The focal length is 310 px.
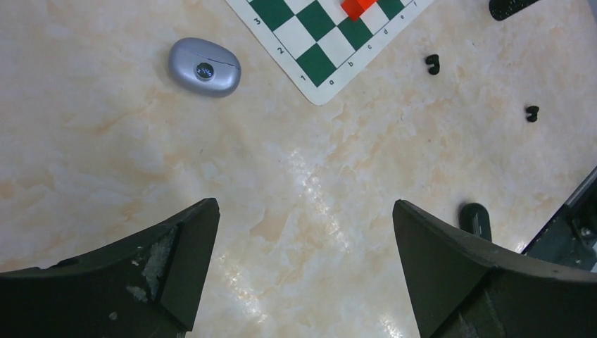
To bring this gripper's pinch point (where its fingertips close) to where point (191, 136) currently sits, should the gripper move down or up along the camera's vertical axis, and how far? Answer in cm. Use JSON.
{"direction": "up", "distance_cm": 4.9}

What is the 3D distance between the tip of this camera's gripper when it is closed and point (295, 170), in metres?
0.169

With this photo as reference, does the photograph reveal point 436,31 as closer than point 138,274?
No

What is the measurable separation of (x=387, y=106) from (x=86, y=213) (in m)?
0.327

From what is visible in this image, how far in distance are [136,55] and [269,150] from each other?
0.478 ft

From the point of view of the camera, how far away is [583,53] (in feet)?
1.882

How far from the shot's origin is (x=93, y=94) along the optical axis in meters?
0.252

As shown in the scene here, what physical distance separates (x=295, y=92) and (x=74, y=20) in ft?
0.661

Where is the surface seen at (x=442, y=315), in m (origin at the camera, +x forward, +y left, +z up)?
(0.094, -0.043, -0.046)

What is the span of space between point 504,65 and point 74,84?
1.842 ft

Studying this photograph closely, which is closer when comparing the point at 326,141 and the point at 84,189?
the point at 84,189

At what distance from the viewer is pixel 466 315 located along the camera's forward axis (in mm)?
81

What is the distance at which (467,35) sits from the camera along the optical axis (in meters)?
0.447

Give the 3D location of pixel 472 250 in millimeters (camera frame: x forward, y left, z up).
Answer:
(85, -48, -23)

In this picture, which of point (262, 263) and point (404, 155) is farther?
point (404, 155)

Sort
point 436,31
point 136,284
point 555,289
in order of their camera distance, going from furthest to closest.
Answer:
point 436,31
point 136,284
point 555,289

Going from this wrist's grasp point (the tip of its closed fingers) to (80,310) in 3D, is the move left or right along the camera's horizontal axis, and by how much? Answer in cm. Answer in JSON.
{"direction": "left", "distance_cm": 4.5}

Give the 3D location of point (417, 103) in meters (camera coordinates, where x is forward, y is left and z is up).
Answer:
(0.393, -0.147, 0.085)

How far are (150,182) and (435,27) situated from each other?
0.411 metres

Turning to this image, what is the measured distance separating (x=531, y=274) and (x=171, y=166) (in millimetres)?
267

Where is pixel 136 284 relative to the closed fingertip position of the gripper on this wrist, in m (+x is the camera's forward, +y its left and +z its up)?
(-0.070, 0.044, -0.011)

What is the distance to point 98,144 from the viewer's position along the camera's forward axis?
0.819ft

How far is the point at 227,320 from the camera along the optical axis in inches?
10.87

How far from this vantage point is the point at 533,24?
1.700ft

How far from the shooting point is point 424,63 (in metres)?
0.406

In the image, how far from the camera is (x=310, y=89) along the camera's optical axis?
1.088 feet

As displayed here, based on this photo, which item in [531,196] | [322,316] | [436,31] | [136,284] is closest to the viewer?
[136,284]
